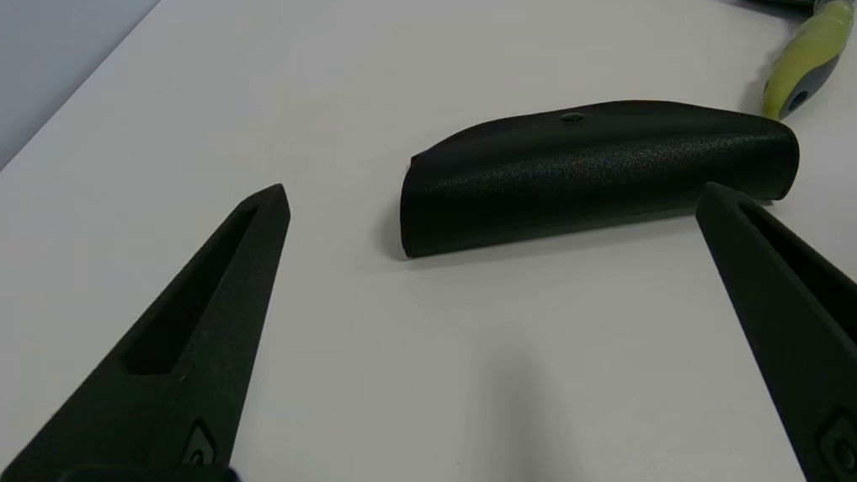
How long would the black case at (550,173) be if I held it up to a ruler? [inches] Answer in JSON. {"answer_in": 7}
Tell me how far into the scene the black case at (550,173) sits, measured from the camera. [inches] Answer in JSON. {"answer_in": 9}
